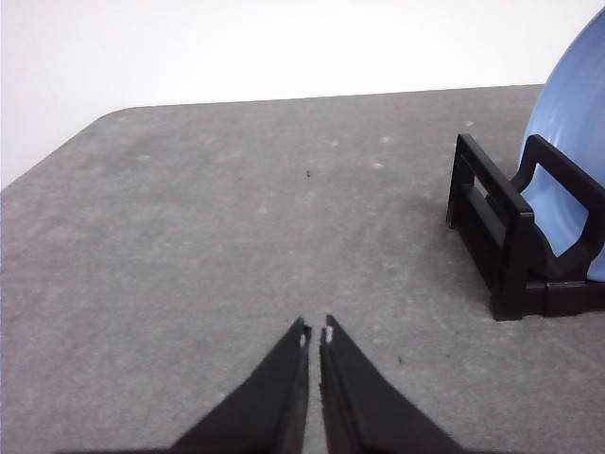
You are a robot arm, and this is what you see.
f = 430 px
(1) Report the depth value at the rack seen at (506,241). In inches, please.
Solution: 10 inches
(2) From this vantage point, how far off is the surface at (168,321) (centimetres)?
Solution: 30 centimetres
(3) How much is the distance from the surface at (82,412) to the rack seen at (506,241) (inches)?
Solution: 10 inches
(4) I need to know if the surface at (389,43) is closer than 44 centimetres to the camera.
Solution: No
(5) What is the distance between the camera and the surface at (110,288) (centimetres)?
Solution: 33 centimetres
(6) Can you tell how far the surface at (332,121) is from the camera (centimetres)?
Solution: 61 centimetres
